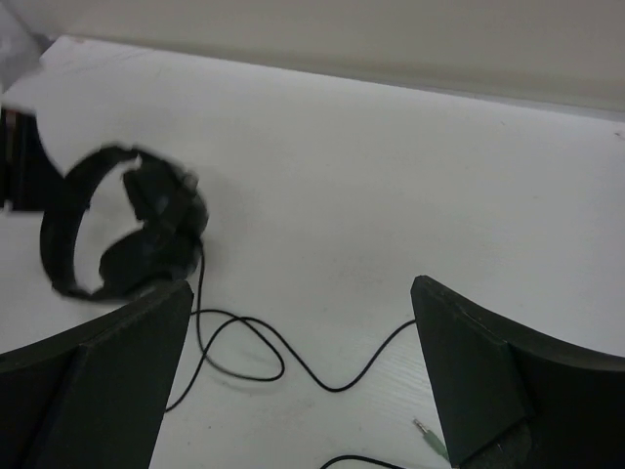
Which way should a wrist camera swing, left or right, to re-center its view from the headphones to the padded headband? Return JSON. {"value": "left"}
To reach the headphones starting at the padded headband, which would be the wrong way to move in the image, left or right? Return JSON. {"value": "left"}
